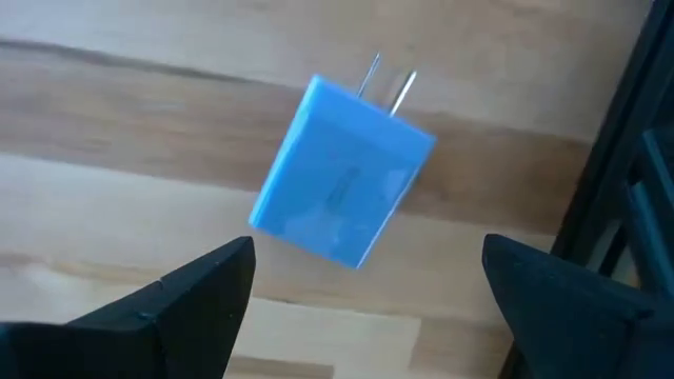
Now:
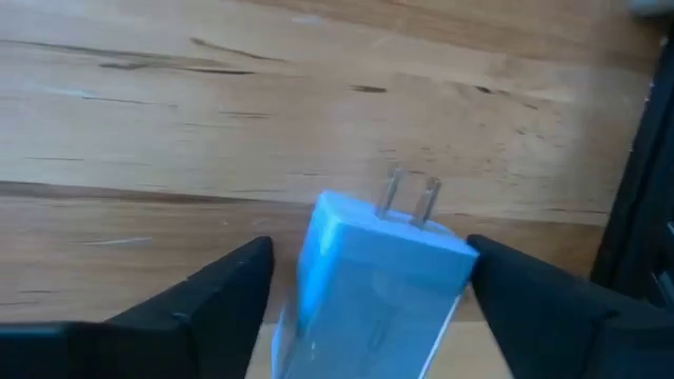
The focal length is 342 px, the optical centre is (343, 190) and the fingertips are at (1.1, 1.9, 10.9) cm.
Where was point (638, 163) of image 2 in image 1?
[631, 77]
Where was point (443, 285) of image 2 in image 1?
[402, 160]
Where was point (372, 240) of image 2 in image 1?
[342, 101]
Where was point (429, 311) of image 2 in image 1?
[387, 180]
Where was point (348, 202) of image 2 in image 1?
[333, 82]
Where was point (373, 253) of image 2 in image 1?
[343, 114]
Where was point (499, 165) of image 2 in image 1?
[487, 69]
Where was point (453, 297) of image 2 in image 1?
[410, 173]
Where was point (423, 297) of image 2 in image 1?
[384, 168]
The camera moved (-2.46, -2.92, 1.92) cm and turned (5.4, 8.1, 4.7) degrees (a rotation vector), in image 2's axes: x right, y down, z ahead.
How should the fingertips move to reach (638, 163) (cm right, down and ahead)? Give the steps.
Same point in image 1: (631, 77)
Lens distortion: small
Without the rotation = (631, 77) rotated by (-5.4, -8.1, -4.7) degrees = (543, 102)
Parallax in x = 543 − 638 = -95 px
Pixels from centre = 543 − 343 = 200 px
Depth = (focal length × move right − pixels from centre × move ahead) ÷ parallax = (342 × (-2.46) − 200 × 1.92) ÷ (-95) = (-841.32 − 384) ÷ (-95) = -1225.32 ÷ (-95) = 12.9 cm
Right of the camera ≈ 11.3 cm
Down from the camera ≈ -1.0 cm
From the fingertips = (right, down, depth) − fingertips = (11.3, -1.0, 12.9) − (1.1, 1.9, 10.9) = (10.2, -2.9, 2.0) cm
If I closed now, would that point be between the fingertips? no
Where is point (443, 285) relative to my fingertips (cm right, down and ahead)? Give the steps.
Same point in image 1: (402, 160)
Lens distortion: small
Without the rotation = (402, 160) rotated by (-5.4, -8.1, -4.7) degrees = (352, 190)
Parallax in y = 190 − 285 = -95 px
Pixels from centre = 190 − 190 = 0 px
Depth = (focal length × move down − pixels from centre × move ahead) ÷ parallax = (342 × (-2.92) − 0 × 1.92) ÷ (-95) = (-998.64 − 0) ÷ (-95) = -998.64 ÷ (-95) = 10.5 cm
Right of the camera = (x − centre x) × depth ÷ focal length = (443 − 343) × 10.5 ÷ 342 = 3.1 cm
Down from the camera = (y − centre y) × depth ÷ focal length = (285 − 190) × 10.5 ÷ 342 = 2.9 cm
From the fingertips = (right, down, depth) − fingertips = (3.1, 2.9, 10.5) − (1.1, 1.9, 10.9) = (2.0, 1.0, -0.4) cm
If I closed now, would that point be between the fingertips? maybe
